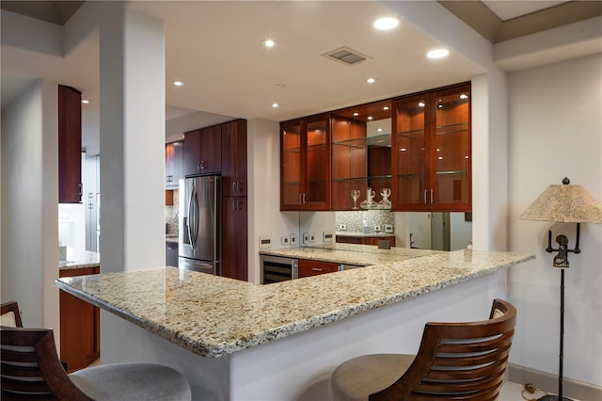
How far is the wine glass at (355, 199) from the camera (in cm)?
405.5
